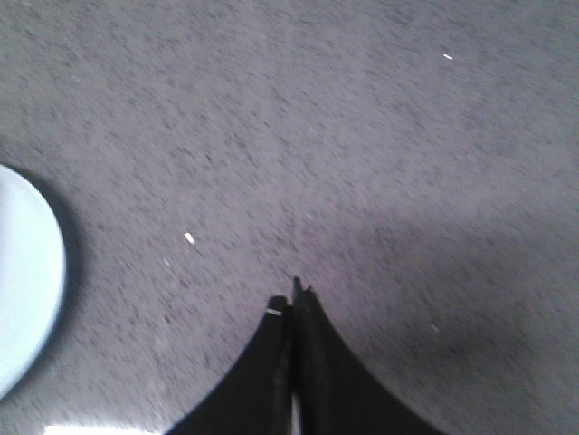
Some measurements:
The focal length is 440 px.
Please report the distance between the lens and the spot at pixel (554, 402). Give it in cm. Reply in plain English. About 26.7 cm.
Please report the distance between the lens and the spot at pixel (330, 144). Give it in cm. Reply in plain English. About 32.7 cm.
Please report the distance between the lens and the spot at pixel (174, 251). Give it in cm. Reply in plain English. About 30.4 cm.
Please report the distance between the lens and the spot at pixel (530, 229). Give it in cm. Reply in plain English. About 30.2 cm.
